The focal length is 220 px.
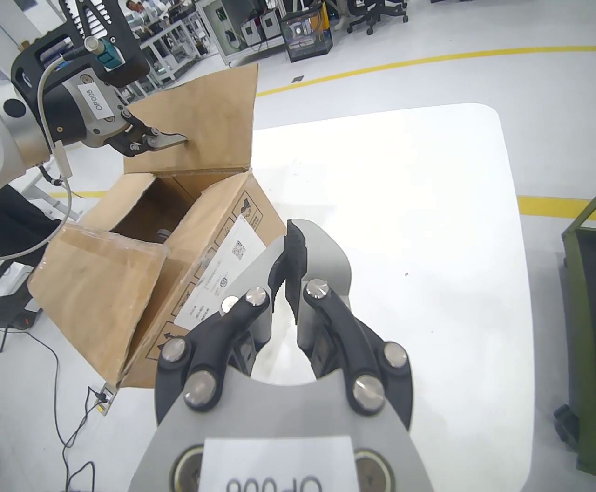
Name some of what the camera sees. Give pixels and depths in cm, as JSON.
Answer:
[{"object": "white label", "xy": [223, 270], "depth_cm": 26.7}]

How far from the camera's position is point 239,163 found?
0.275m

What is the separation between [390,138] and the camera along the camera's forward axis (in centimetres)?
42.9

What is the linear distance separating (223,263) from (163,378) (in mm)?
206

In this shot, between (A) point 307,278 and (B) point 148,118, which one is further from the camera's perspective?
(B) point 148,118

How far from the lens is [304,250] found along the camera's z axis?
10.4cm

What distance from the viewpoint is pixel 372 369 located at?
0.201 ft

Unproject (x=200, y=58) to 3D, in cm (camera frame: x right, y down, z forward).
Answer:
(-175.7, -371.4, 438.2)

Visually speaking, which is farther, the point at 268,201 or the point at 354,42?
the point at 354,42

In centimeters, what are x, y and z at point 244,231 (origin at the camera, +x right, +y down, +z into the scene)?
(-5.5, -1.0, 28.6)

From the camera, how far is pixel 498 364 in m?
0.205

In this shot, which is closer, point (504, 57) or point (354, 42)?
point (504, 57)

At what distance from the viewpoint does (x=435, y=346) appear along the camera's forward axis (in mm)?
235

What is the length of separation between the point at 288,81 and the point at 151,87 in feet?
12.215

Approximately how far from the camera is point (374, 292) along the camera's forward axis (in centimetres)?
29.0

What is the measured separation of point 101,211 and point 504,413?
565mm

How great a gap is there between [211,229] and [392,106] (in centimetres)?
171.3

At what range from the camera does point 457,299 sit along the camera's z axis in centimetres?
25.0
